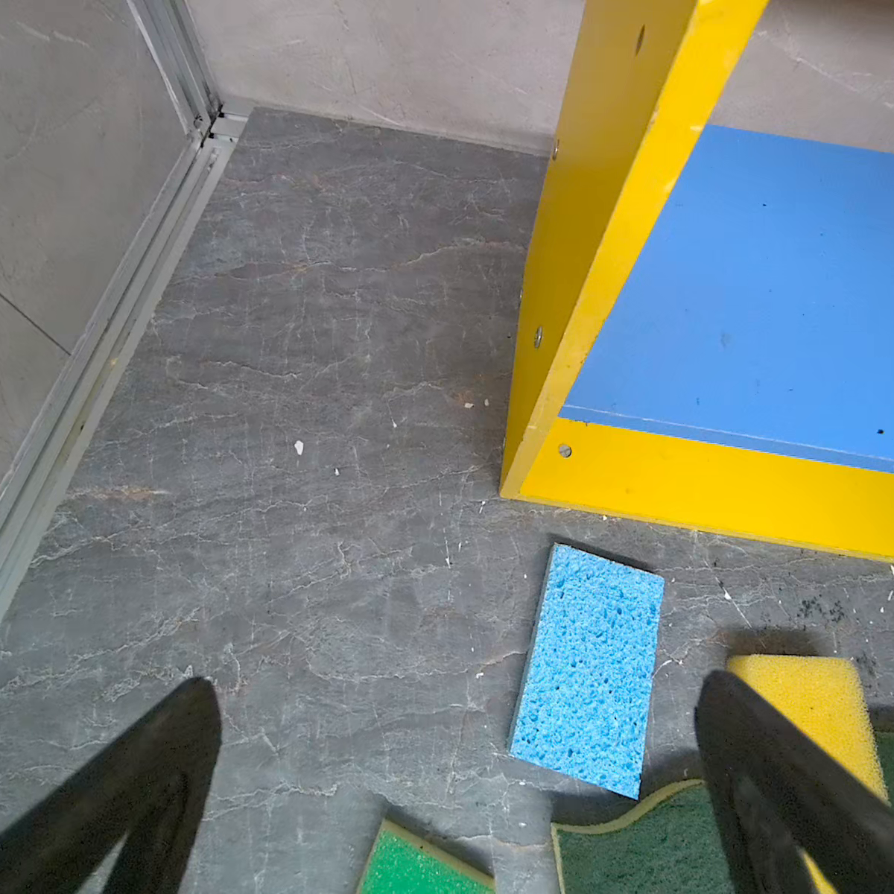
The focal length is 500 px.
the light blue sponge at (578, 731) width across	7.6cm.
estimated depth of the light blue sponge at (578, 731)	29.8cm.
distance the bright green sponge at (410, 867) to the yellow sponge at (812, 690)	24.9cm.
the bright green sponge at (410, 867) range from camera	26.2cm.
